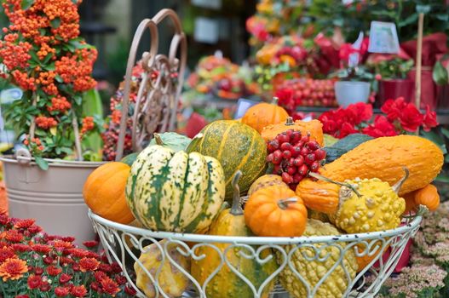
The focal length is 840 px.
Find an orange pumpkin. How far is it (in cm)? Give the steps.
Location: (275, 212)
Edges: (244, 207), (306, 218)
Apparent size = sqrt((306 - 244)**2 + (218 - 207)**2) = 63 px
Physical size ~ 7.8 cm
Depth = focal length * physical size / apparent size = 840 * 7.8 / 63 = 104.0 cm
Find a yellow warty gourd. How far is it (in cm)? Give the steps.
Location: (369, 207)
Edges: (336, 211), (405, 203)
Apparent size = sqrt((405 - 336)**2 + (211 - 203)**2) = 69 px
Physical size ~ 9.1 cm
Depth = focal length * physical size / apparent size = 840 * 9.1 / 69 = 110.8 cm
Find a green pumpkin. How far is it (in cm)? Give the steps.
Location: (175, 190)
Edges: (127, 183), (223, 197)
Apparent size = sqrt((223 - 127)**2 + (197 - 183)**2) = 97 px
Physical size ~ 12.3 cm
Depth = focal length * physical size / apparent size = 840 * 12.3 / 97 = 106.5 cm
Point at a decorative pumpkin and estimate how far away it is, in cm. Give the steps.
Location: (375, 165)
Edges: (296, 192), (440, 150)
Apparent size = sqrt((440 - 296)**2 + (192 - 150)**2) = 150 px
Physical size ~ 21.2 cm
Depth = focal length * physical size / apparent size = 840 * 21.2 / 150 = 118.7 cm
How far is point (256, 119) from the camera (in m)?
1.367
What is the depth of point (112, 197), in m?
1.159
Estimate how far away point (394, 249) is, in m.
1.125
